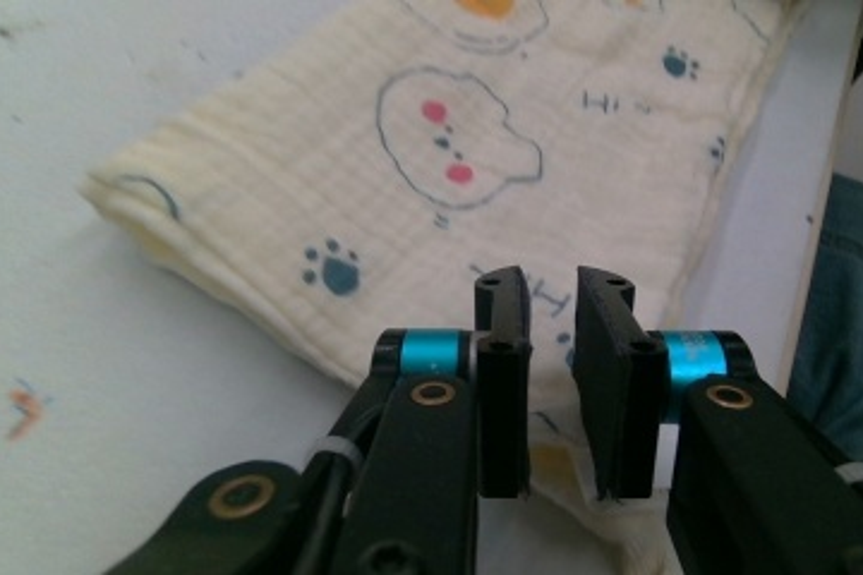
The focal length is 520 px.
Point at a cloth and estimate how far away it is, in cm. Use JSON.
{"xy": [468, 137], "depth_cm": 17.3}
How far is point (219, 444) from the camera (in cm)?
10.7
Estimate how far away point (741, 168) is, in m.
0.192
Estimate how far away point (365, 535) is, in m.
0.048
